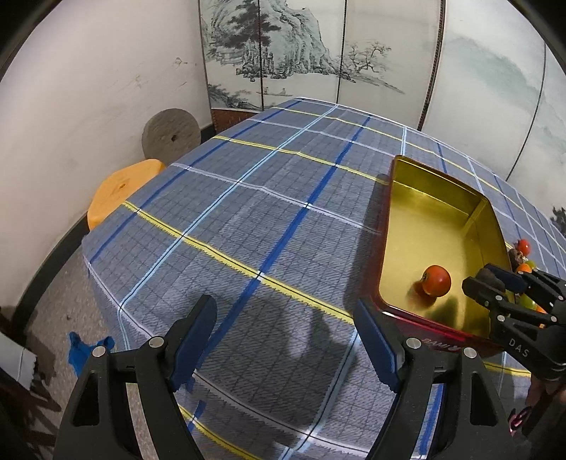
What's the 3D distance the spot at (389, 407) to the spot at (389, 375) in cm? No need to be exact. Just about 11 centimeters.
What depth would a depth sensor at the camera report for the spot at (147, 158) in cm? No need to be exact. I'd say 116 centimeters.
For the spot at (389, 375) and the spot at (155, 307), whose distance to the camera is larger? My answer is the spot at (155, 307).
